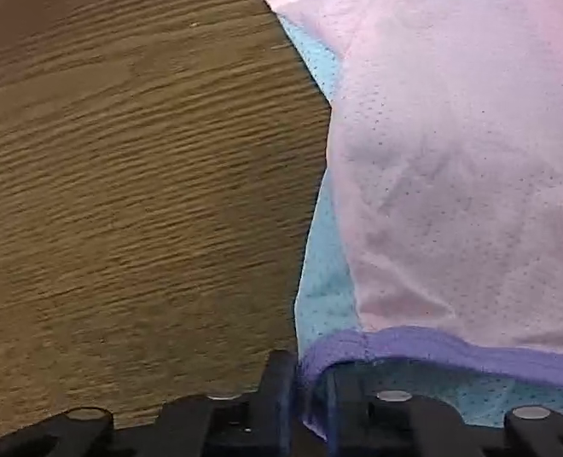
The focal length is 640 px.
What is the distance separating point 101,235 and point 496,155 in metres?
0.121

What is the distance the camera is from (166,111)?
0.704 feet

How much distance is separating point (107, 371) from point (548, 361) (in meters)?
0.119

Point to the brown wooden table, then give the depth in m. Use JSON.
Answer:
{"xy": [40, 179], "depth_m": 0.212}

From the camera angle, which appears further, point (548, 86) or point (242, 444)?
point (548, 86)

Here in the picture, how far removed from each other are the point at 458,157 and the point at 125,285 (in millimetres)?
103

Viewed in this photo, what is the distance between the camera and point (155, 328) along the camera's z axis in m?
0.179

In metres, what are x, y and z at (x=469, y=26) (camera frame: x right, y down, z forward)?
(0.063, -0.068, 0.203)

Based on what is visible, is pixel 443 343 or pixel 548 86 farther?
pixel 548 86

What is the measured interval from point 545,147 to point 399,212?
0.048 m

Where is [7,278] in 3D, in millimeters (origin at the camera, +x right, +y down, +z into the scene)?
(-89, 17, 196)

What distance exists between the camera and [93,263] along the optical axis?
19.3cm

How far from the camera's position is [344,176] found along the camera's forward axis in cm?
17.8

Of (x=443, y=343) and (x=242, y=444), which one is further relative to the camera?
(x=443, y=343)

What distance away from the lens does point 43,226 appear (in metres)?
0.202

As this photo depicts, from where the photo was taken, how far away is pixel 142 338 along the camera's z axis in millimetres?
179

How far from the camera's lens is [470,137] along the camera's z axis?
0.178m

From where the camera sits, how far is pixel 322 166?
19.4cm
